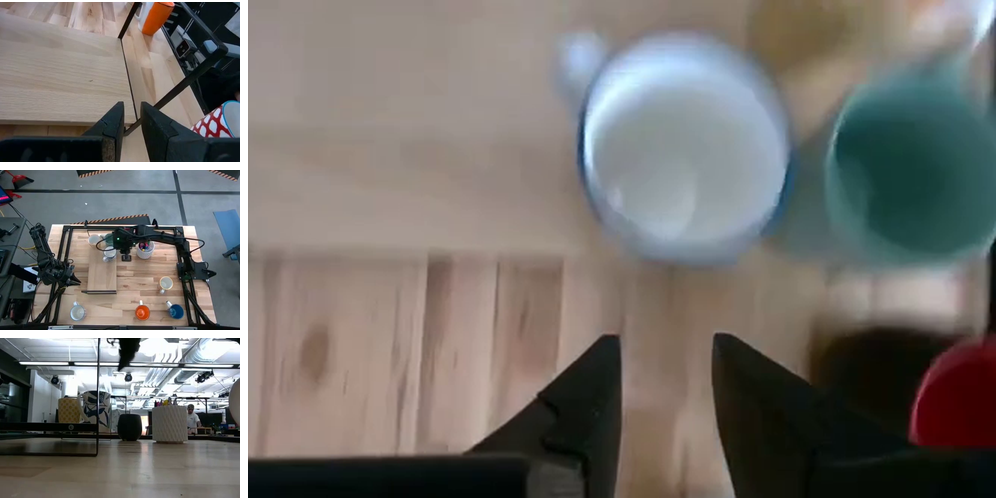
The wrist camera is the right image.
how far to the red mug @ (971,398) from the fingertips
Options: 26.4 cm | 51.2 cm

26.4 cm

